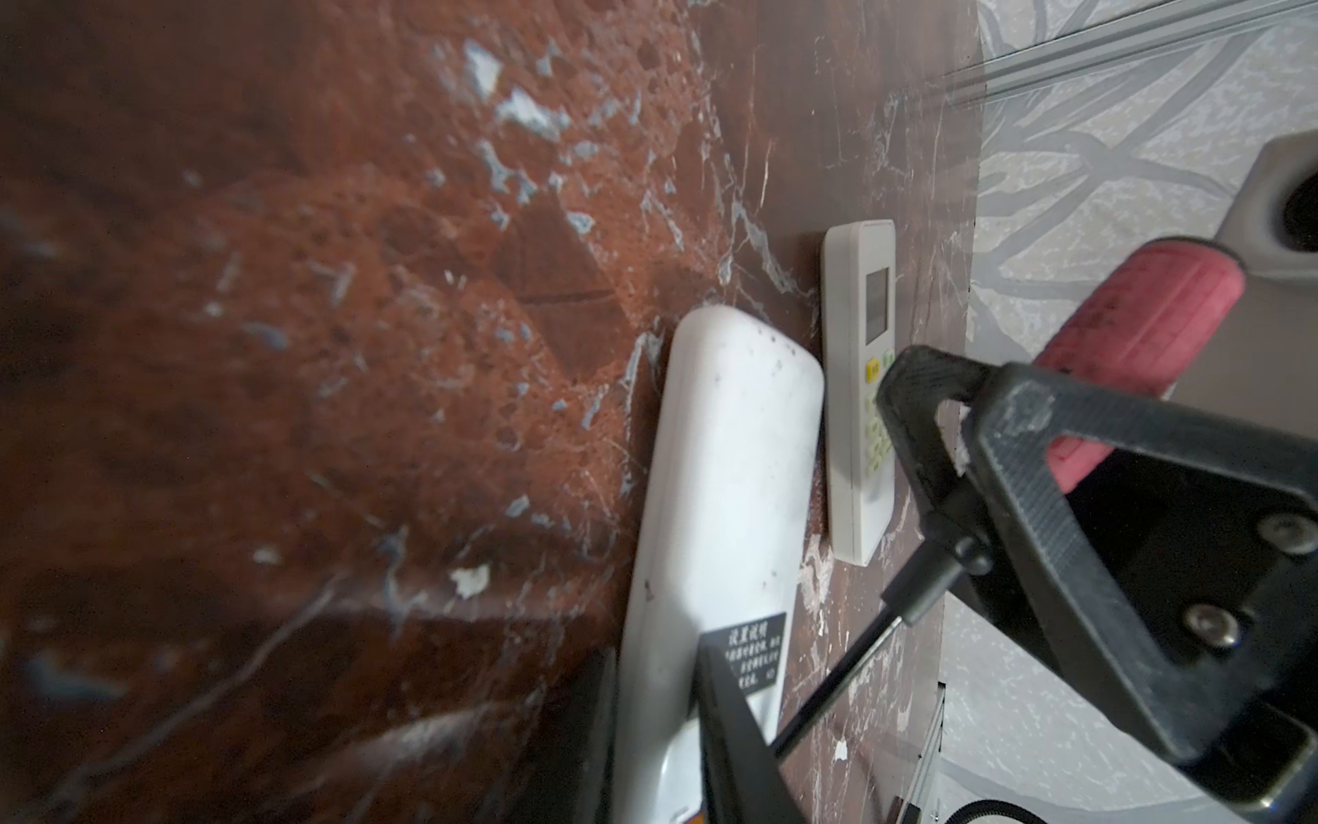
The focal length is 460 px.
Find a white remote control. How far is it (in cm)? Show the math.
Location: (858, 244)
Endpoints: (858, 223), (863, 565)
Apparent size = sqrt((863 - 858)^2 + (565 - 223)^2) = 342 px
Actual size: about 12.7 cm
Distance from the camera = focal length * actual size / apparent size = 460 * 12.7 / 342 = 17.1 cm
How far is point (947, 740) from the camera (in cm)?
60.1
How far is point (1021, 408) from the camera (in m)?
0.08
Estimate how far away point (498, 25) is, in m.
0.07
